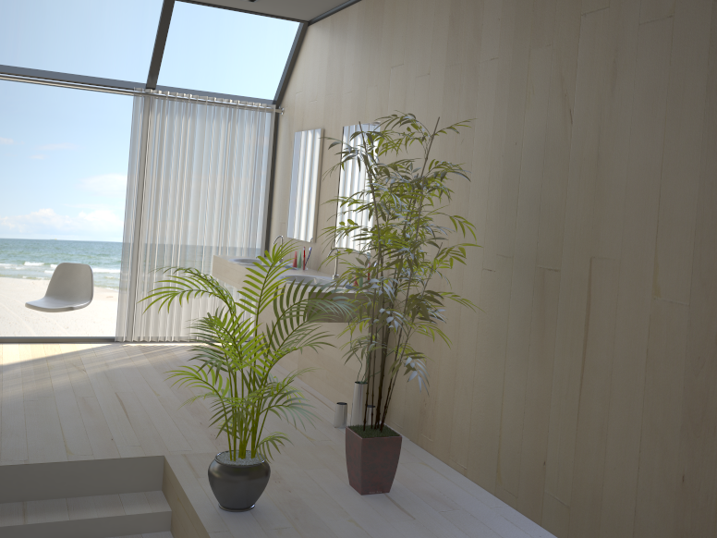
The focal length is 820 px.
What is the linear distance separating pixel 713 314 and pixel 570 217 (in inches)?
33.6

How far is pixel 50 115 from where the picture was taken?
52.7 ft

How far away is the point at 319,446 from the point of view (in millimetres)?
4467

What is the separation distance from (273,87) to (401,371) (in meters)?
13.0

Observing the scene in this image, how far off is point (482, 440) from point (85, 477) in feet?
6.20

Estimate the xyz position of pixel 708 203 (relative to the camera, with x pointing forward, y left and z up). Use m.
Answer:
(2.71, -1.19, 0.22)

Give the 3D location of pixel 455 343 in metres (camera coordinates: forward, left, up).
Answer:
(4.26, -0.50, -0.38)

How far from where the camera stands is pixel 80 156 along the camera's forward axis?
16312 millimetres

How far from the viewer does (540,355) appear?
3.57 m

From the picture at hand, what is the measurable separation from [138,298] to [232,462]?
146 inches

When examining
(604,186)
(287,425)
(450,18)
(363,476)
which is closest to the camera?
(604,186)

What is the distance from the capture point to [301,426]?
4.82m

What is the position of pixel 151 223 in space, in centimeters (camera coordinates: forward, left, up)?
(686, 171, 38)

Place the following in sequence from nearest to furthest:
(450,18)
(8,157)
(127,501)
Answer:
(127,501) < (450,18) < (8,157)

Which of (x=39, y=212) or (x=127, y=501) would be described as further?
(x=39, y=212)

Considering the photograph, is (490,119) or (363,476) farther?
(490,119)

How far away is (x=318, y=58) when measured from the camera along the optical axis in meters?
6.37

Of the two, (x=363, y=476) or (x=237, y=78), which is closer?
(x=363, y=476)

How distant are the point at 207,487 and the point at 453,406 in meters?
1.29

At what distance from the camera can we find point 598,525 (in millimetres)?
3199

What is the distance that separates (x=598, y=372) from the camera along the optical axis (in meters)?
3.21

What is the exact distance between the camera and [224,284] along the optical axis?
280 inches

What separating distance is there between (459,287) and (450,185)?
1.84ft
